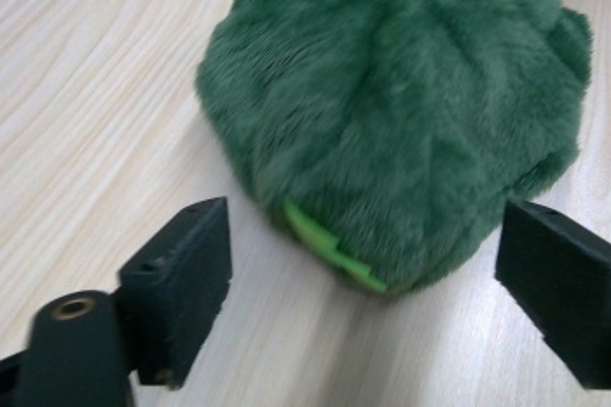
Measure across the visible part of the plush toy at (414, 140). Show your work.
Physical size: about 13.8 cm
Edge pixels: (222, 140), (576, 140)
Apparent size = 576 - 222 = 354 px
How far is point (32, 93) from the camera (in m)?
0.209
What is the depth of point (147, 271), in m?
0.066
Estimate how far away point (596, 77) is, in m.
0.203
